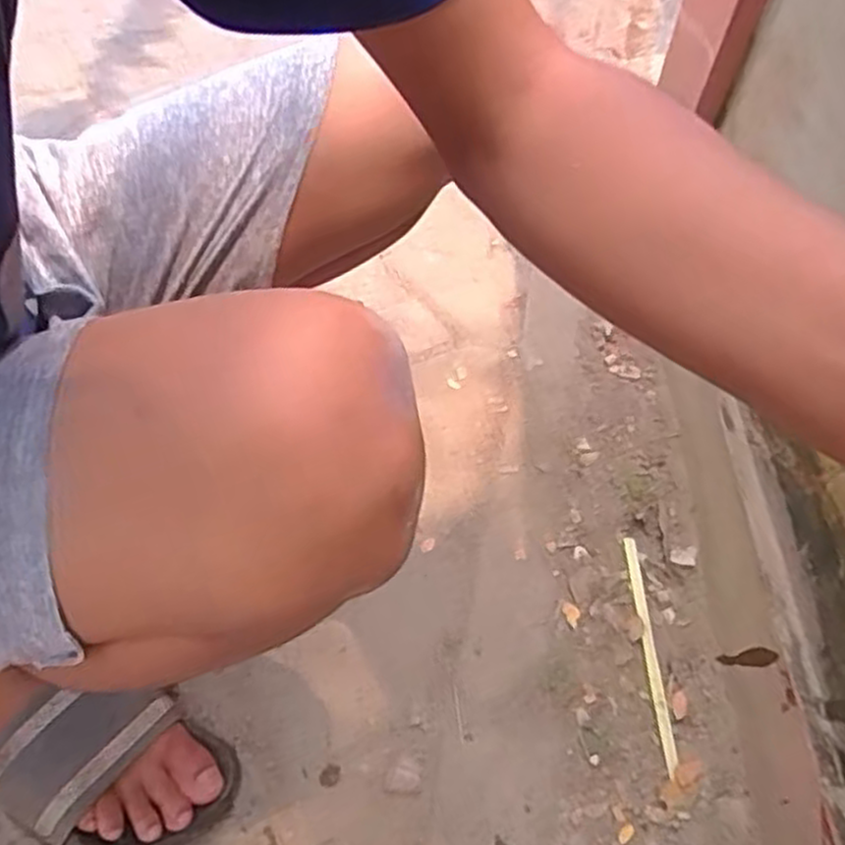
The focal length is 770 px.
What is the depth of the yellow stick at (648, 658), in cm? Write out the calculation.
Edge pixels: (625, 536), (674, 778)
Physical size: about 21.1 cm
Apparent size = sqrt((674 - 625)^2 + (778 - 536)^2) = 247 px
Distance from the camera = focal length * physical size / apparent size = 770 * 21.1 / 247 = 65.8 cm
